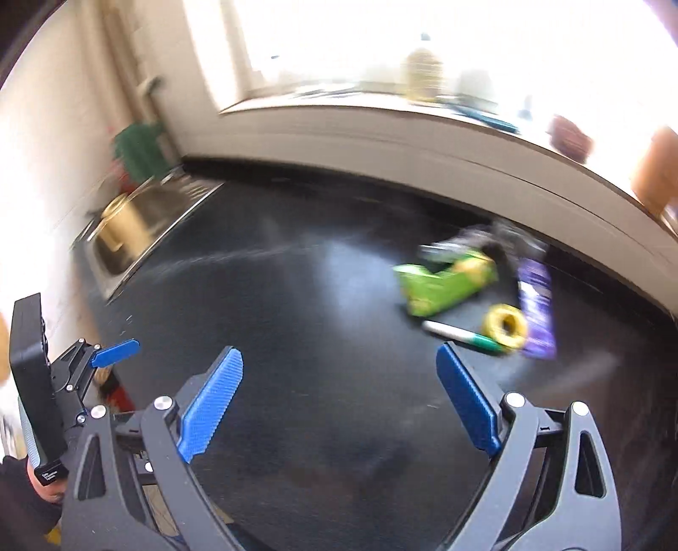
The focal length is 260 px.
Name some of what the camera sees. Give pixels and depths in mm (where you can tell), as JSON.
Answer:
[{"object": "steel sink", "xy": [140, 229], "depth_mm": 641}, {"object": "green carton", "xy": [441, 288], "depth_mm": 287}, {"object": "pale window sill", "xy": [339, 101]}]

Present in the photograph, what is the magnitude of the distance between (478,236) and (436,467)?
0.979ft

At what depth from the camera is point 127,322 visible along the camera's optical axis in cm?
34.2

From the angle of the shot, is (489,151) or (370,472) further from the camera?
(489,151)

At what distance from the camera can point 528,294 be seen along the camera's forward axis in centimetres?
28.5

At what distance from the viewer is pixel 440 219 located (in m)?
0.40

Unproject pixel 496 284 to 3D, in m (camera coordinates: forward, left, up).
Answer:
(0.314, -0.216, -0.010)

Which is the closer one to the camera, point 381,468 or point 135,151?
point 381,468

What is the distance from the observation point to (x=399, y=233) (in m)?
0.39

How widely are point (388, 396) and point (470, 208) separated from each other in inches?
11.72

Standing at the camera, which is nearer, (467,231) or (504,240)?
(504,240)

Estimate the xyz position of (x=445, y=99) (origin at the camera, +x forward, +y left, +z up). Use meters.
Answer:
(0.290, -0.151, 0.258)

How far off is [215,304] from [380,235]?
10.59 inches

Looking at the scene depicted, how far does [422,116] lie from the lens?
30.5 cm

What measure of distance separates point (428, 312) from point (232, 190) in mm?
503

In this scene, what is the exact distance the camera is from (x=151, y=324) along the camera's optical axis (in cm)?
33.4

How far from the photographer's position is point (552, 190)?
26.2cm

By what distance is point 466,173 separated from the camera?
333mm
